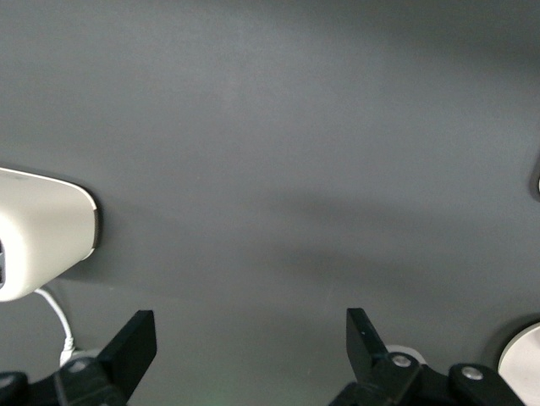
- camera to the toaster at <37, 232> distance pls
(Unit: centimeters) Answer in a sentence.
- From where the picture was taken, the toaster at <37, 232> is about 41.5 centimeters away.
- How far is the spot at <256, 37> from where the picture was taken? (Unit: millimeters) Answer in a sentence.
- The estimated depth of the spot at <256, 37> from the camera is 468 millimeters.
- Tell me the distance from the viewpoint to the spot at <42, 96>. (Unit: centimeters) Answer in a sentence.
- Along the camera's viewing axis, the spot at <42, 96> is 50.8 centimeters out.
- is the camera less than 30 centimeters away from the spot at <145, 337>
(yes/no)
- Yes
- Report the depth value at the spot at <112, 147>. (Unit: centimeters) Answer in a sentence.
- The spot at <112, 147> sits 52.0 centimeters from the camera.
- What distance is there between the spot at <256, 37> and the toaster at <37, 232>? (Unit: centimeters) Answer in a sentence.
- The straight-line distance between the spot at <256, 37> and the toaster at <37, 232> is 39.1 centimeters.
